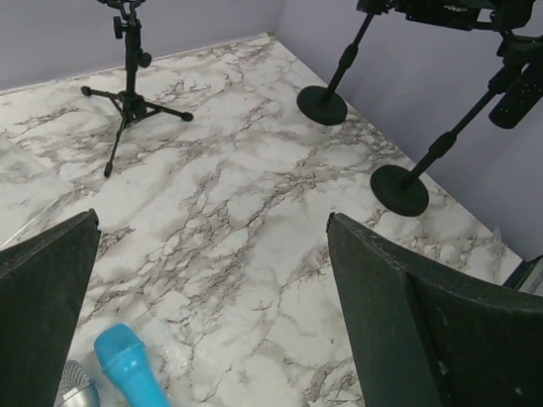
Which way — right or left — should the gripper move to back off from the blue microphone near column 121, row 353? Right.
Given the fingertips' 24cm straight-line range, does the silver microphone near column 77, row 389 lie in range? No.
